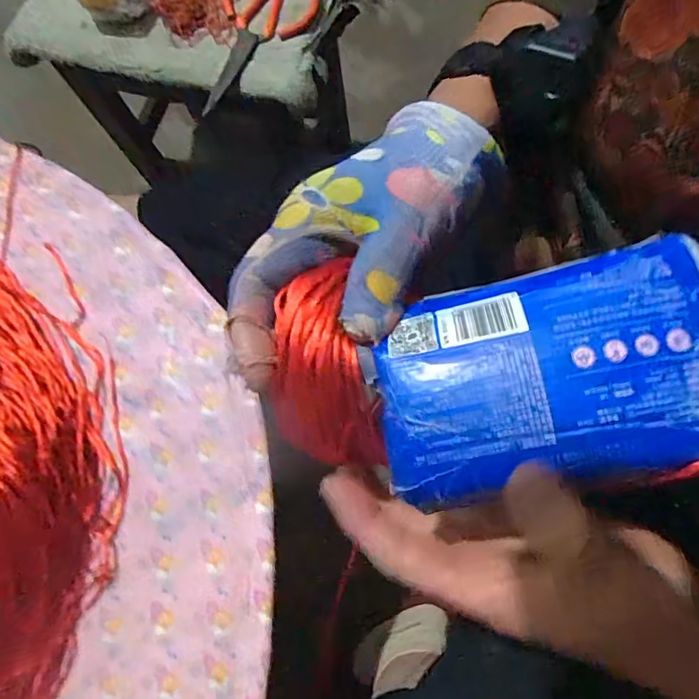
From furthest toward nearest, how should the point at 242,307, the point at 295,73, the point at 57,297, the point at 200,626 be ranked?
1. the point at 295,73
2. the point at 57,297
3. the point at 200,626
4. the point at 242,307

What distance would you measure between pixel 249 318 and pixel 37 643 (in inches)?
11.33

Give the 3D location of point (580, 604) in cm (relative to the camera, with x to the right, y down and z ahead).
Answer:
(9.1, 10.0, 18.4)

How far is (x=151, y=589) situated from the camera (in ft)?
1.11

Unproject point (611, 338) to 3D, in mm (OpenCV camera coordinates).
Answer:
(91, -4, 161)

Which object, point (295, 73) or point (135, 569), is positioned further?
point (295, 73)

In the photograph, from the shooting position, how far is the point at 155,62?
1.780 ft

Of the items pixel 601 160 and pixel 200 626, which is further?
pixel 200 626

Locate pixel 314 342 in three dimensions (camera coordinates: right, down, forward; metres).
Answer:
(-0.012, -0.002, 0.189)

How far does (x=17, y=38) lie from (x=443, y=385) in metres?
0.66

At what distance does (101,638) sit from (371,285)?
1.009 ft

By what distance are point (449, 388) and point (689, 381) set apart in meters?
0.08

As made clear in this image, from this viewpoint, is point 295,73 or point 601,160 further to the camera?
point 295,73

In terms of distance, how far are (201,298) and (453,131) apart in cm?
24.1

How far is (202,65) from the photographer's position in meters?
0.54

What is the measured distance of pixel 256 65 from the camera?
20.90 inches

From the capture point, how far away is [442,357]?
17.7 cm

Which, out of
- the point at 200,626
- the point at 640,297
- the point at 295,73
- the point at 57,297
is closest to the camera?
the point at 640,297

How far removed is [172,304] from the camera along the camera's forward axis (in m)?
0.39

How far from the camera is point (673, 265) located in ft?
0.55

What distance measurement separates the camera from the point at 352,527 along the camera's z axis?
216mm

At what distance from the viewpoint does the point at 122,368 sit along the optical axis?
37.6 centimetres
